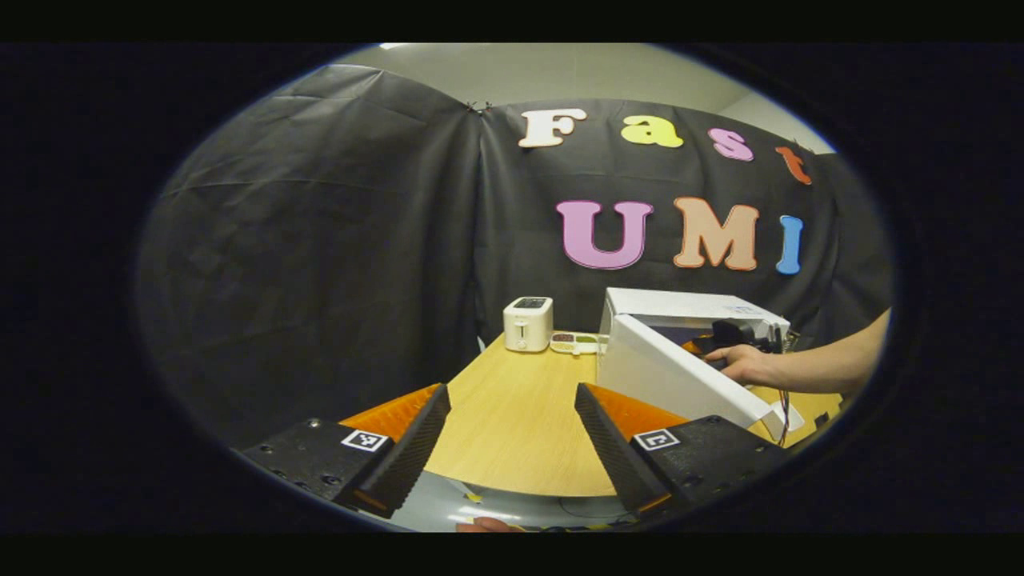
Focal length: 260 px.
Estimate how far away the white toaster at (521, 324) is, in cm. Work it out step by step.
Physical size ≈ 14.6 cm
Edge pixels: (503, 324), (553, 324)
Size in pixels = 553 − 503 = 50 px
Distance = focal length × physical size / size in pixels = 260 × 14.6 / 50 = 75.9 cm
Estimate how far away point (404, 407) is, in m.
0.103
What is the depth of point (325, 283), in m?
0.484
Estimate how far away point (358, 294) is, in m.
0.566
